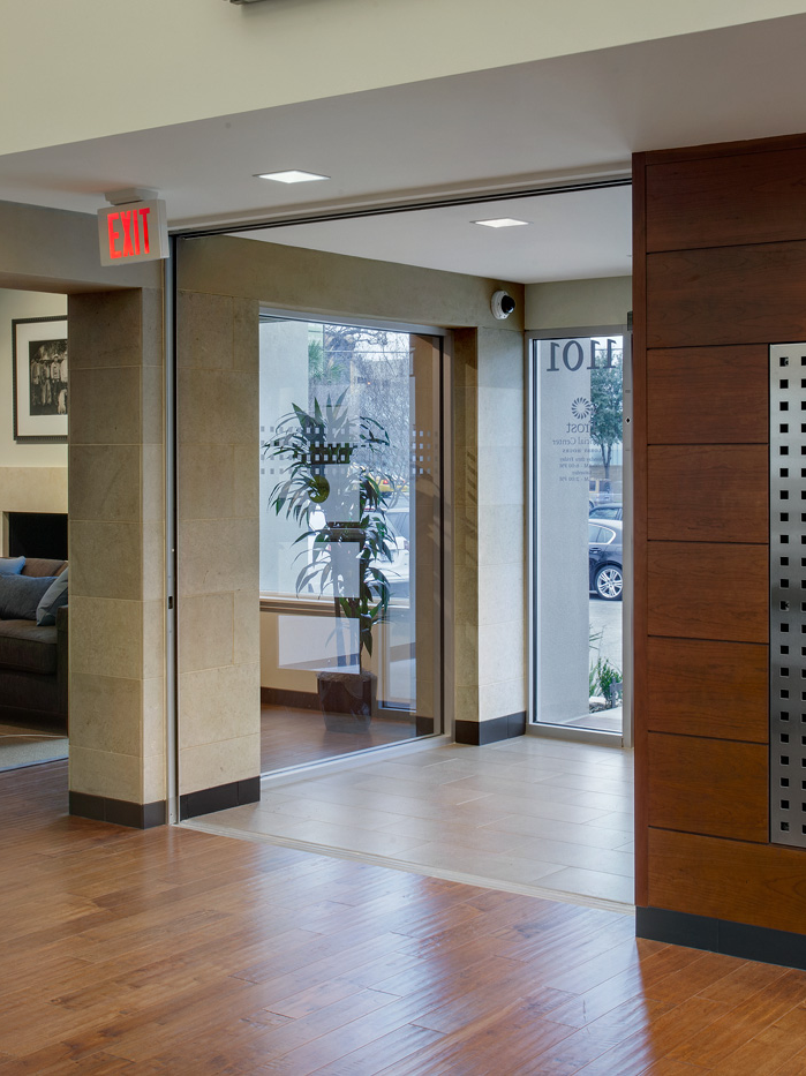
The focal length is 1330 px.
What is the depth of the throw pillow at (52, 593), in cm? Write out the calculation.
Endpoints: (69, 567), (37, 624)
Real span ≈ 38.7 cm
Span in the image = sqrt((69 - 37)^2 + (624 - 567)^2) = 65 px
Depth = focal length * real span / span in the image = 1330 * 38.7 / 65 = 791.9 cm
